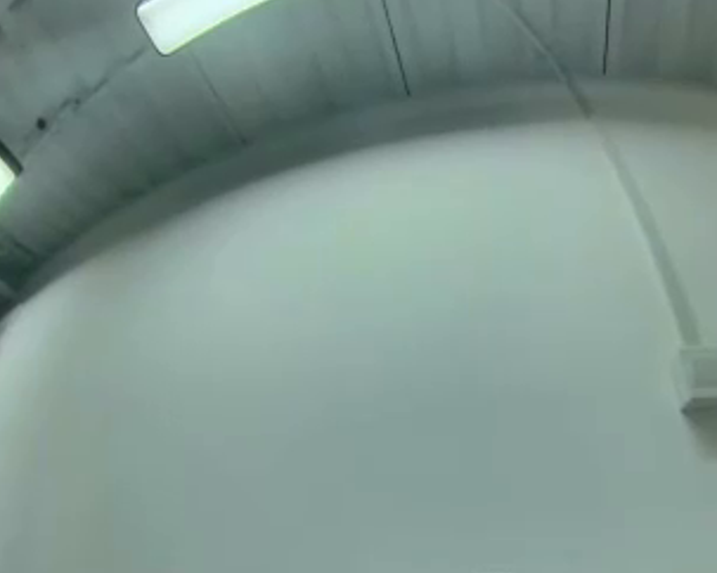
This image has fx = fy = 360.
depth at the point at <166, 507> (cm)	63.0
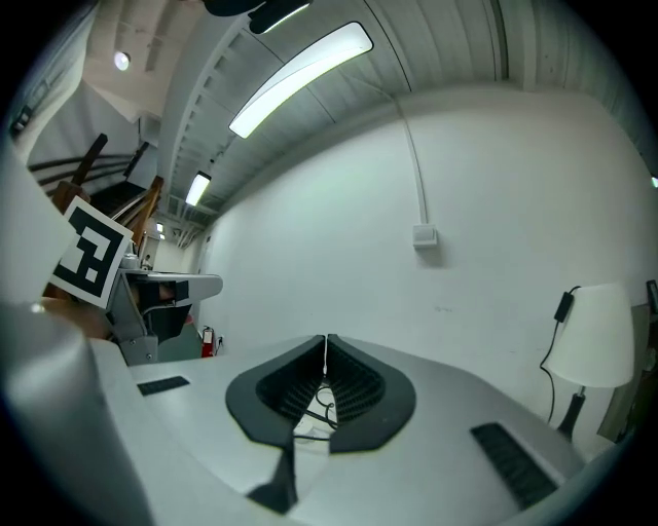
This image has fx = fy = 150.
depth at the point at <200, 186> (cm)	180.9
